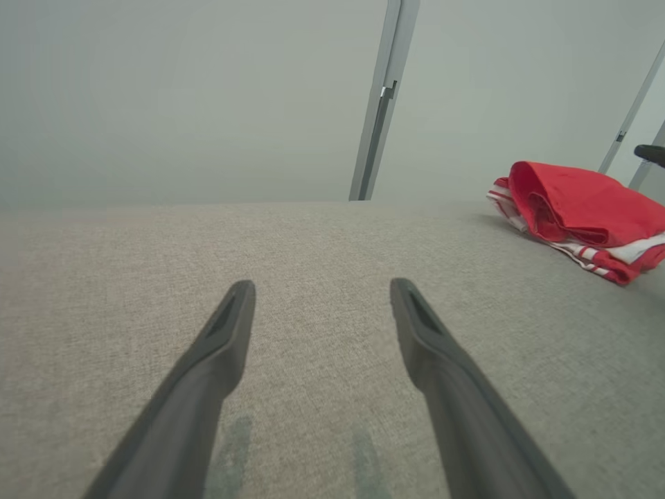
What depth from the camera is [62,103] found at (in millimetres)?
466

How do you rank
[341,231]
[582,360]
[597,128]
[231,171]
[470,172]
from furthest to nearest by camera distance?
[597,128]
[470,172]
[231,171]
[341,231]
[582,360]

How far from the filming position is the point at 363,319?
198 mm

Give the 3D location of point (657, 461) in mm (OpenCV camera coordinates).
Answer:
(155, 101, 149)

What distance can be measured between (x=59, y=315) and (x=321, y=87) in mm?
584

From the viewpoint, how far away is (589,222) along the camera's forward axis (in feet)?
1.18

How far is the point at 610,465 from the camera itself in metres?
0.14

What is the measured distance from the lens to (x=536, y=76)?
846mm

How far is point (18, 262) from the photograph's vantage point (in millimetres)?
197

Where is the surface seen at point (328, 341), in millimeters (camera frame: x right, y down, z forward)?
(-2, 49, 178)

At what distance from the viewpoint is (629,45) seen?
36.34 inches

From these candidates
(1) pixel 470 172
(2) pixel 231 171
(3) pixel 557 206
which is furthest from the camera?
(1) pixel 470 172

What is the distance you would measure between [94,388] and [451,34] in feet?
2.74

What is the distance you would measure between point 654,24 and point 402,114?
842 millimetres

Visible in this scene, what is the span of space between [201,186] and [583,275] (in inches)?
22.57

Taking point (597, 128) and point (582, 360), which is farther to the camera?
point (597, 128)

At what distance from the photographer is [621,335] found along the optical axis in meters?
0.23

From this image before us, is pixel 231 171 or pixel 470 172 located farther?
pixel 470 172

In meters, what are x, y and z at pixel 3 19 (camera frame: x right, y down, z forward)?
(-0.405, -0.285, 0.398)

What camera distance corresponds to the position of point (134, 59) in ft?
1.59

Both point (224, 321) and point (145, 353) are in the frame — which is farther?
point (145, 353)

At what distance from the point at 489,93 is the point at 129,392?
926 mm

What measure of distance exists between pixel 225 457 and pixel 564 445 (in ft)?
0.49
